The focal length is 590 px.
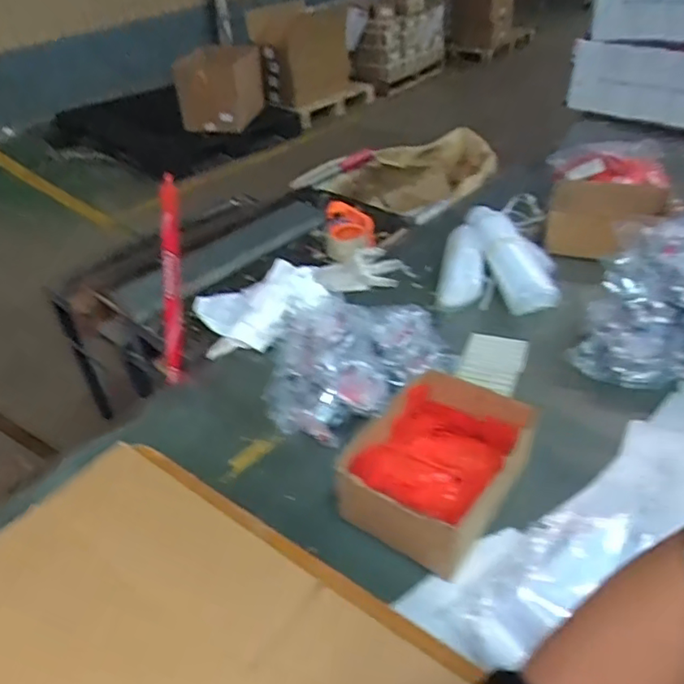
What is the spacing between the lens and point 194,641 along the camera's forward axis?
1.763 ft

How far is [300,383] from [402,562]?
0.946ft

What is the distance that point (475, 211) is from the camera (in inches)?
42.32

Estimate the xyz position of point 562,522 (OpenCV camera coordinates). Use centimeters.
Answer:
(23.7, 19.4, 63.2)

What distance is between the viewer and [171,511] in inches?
24.80

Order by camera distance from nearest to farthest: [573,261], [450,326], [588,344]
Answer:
[588,344] < [450,326] < [573,261]

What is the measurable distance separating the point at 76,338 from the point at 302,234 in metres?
0.58

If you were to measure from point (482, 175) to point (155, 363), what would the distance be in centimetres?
108.3

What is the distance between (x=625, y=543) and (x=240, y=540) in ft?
1.32

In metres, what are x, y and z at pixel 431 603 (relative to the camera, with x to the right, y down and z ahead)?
(0.091, 0.266, 0.598)

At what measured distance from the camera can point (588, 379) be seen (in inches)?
32.61

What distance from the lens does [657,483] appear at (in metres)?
0.70

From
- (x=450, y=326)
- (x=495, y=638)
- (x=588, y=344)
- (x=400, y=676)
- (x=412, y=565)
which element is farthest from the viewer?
(x=450, y=326)

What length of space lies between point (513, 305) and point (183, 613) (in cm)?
67.2

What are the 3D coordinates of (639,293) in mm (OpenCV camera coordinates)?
(421, -68, 832)

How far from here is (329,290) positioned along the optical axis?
100.7 cm

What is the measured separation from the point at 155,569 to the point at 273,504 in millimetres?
154

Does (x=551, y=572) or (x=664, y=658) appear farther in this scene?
(x=551, y=572)

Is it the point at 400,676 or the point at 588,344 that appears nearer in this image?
the point at 400,676

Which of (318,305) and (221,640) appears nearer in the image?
(221,640)

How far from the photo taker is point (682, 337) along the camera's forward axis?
0.78m

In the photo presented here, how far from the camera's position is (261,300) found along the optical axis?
3.055ft

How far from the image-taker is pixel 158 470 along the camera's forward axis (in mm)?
666
